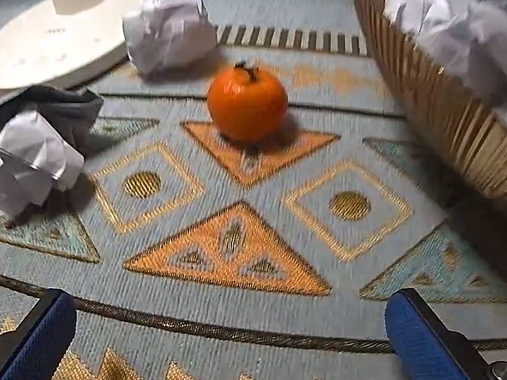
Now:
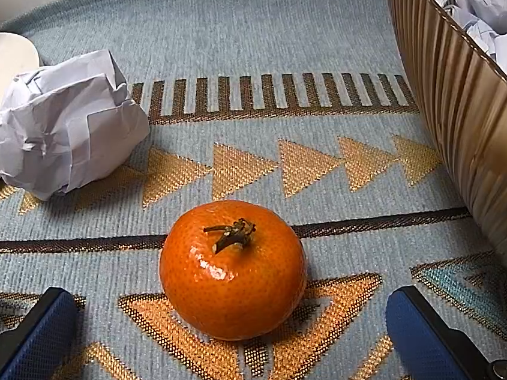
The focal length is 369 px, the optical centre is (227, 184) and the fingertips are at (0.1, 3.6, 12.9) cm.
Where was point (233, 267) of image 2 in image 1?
[245, 87]
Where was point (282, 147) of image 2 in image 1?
[297, 66]
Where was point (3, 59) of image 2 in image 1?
out of view
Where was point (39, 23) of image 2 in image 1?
out of view
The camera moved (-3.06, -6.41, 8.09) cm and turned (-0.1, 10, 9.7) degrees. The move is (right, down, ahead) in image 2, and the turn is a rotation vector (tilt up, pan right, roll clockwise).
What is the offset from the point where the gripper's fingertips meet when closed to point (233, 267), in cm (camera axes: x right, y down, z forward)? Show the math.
In image 1: (245, 87)
Lens distortion: small
With the camera's turn undone = (245, 87) rotated by (0.1, -10, -9.7) degrees = (164, 89)
Parallax in y = 89 - 267 = -178 px
Pixels from centre = 89 - 184 = -95 px
Depth = (focal length × move down - pixels from centre × move ahead) / parallax = (369 × (-6.41) - (-95) × 8.09) / (-178) = (-2365.29 - (-768.55)) / (-178) = -1596.74 / (-178) = 9.0 cm
Right of the camera = (x - centre x) × depth / focal length = (233 - 227) × 9.0 / 369 = 0.1 cm
Down from the camera = (y - centre y) × depth / focal length = (267 - 184) × 9.0 / 369 = 2.0 cm
From the fingertips = (right, down, depth) - fingertips = (0.1, 2.0, 9.0) - (0.1, 3.6, 12.9) = (0.0, -1.6, -3.9) cm
If I closed now, would that point be between the fingertips? no
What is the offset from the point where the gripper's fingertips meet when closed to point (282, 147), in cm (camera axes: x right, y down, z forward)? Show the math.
In image 1: (297, 66)
Lens distortion: too large to triangulate
Depth ≈ 14.9 cm
Right of the camera = (x - centre x) × depth / focal length = (282 - 227) × 14.9 / 369 = 2.2 cm
Down from the camera = (y - centre y) × depth / focal length = (147 - 184) × 14.9 / 369 = -1.5 cm
From the fingertips = (right, down, depth) - fingertips = (2.2, -1.5, 14.9) - (0.1, 3.6, 12.9) = (2.1, -5.1, 2.0) cm
If I closed now, would that point be between the fingertips? no
